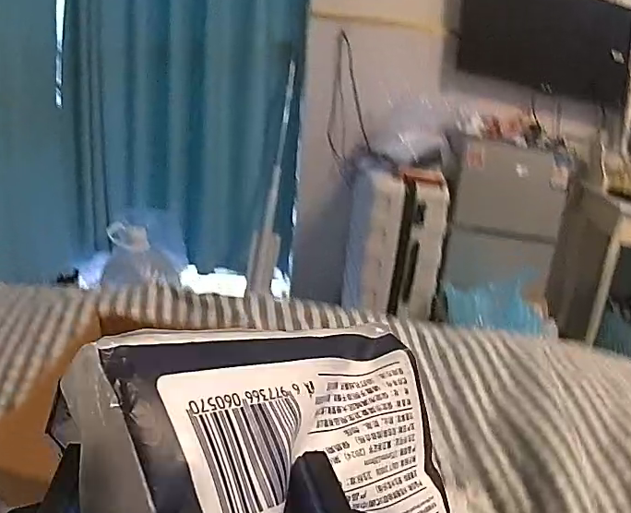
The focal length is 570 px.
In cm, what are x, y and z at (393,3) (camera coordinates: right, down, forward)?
(32.3, -93.3, 195.8)

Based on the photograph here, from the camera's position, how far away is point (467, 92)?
6.657 feet

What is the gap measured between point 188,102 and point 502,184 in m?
1.21

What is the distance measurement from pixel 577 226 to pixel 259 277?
125.8 centimetres

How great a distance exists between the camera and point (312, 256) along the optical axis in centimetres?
227.9

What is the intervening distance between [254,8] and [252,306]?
5.598 ft

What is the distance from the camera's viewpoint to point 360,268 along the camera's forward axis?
1906mm

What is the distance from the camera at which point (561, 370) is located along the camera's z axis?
0.64 m

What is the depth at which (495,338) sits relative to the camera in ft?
2.30

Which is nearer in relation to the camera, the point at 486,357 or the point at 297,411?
the point at 297,411

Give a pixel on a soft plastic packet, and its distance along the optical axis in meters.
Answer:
[263,507], 0.105 meters

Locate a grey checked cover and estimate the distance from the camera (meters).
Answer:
[613,461], 0.478 meters

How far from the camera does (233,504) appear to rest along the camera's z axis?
0.327 ft

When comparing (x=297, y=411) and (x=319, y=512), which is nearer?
(x=319, y=512)

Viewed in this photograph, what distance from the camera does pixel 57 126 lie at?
198.3 centimetres

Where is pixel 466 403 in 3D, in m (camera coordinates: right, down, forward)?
(0.165, 0.151, 0.578)

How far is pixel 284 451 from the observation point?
11.4 centimetres

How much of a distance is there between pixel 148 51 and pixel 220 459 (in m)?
2.23

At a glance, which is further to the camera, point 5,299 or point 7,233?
point 7,233
